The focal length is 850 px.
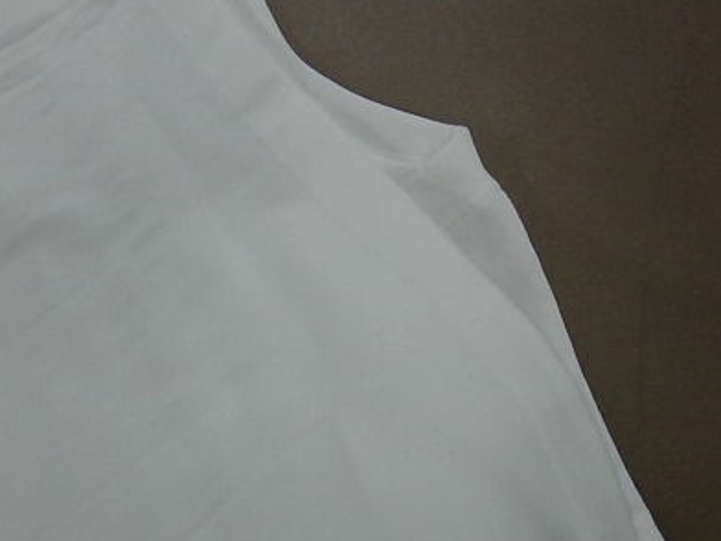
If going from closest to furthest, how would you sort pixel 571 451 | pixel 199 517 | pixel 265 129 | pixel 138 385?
pixel 571 451
pixel 199 517
pixel 138 385
pixel 265 129

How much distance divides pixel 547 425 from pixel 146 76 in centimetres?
21.4

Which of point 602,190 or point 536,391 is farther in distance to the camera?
point 602,190

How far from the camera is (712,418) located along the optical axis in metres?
0.264

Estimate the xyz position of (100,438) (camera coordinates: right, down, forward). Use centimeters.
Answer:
(-9.4, 6.1, 30.8)

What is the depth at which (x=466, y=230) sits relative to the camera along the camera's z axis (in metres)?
0.296

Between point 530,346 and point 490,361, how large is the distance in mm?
15

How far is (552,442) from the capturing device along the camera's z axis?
10.27 inches

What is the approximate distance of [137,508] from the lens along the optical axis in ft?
0.962

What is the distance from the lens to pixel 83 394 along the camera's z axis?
316 mm

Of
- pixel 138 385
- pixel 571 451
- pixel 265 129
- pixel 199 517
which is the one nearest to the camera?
pixel 571 451

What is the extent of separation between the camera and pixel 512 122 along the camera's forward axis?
314mm

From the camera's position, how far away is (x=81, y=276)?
0.333 metres

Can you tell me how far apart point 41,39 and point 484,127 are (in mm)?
195

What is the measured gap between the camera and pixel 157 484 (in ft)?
0.964

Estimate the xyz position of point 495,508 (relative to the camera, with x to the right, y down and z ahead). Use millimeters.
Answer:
(41, 73, 255)

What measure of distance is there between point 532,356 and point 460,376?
0.025 meters

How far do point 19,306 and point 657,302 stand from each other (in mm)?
237

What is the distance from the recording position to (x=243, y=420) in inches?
11.41

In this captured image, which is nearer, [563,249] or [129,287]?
[563,249]

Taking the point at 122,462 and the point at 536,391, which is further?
the point at 122,462

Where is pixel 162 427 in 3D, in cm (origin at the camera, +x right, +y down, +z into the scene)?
(-7.0, 5.6, 30.1)

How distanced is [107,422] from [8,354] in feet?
0.170
